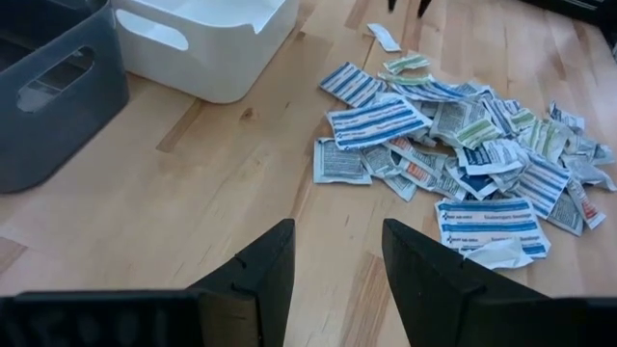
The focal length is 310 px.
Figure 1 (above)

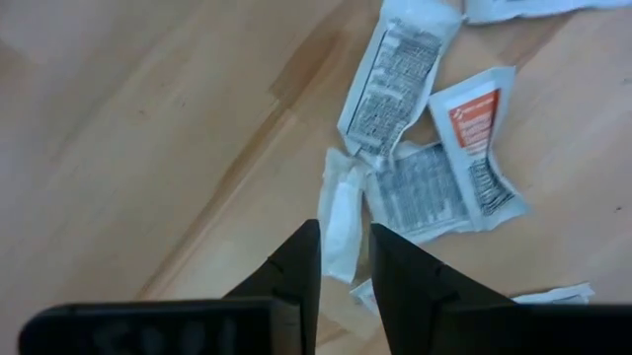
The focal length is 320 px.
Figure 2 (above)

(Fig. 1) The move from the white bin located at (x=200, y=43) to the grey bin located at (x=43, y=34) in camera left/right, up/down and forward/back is 5.4 inches left, 0.8 inches up and 1.1 inches forward.
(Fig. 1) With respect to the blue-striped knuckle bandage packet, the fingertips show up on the left side of the frame.
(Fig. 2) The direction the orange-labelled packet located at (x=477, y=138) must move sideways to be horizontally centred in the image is left.
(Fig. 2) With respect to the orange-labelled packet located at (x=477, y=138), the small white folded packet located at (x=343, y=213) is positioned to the left in the frame.
